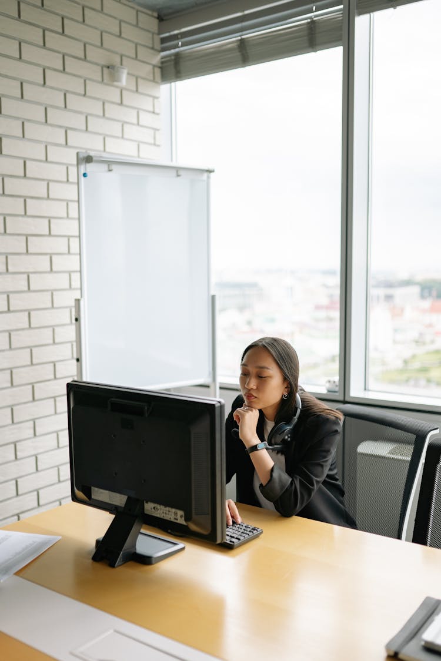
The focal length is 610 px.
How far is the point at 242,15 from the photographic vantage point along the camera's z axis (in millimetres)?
3279

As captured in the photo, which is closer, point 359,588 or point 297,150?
point 359,588

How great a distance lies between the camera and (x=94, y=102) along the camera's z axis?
10.7 ft

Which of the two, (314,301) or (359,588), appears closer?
(359,588)

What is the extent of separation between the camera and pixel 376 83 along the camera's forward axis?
2.93m

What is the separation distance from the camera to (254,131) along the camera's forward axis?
3.41m

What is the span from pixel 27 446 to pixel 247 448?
1.53 meters

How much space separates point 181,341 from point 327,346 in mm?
771

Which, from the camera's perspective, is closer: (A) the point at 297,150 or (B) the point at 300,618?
(B) the point at 300,618

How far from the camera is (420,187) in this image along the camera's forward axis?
9.30ft

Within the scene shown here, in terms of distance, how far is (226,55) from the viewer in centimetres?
342

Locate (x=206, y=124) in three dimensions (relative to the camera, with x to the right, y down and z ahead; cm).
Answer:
(-8, -122, 363)

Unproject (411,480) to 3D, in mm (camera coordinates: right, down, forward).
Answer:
(556, 439, 1785)

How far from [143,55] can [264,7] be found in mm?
765

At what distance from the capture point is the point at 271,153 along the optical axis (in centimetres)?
335

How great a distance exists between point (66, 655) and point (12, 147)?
234 centimetres

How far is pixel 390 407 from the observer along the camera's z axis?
284 cm

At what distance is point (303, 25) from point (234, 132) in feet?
2.19

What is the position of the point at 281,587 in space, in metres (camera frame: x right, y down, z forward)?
(0.14, 0.57, 1.35)

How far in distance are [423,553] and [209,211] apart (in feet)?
7.28

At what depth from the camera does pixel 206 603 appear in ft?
4.25
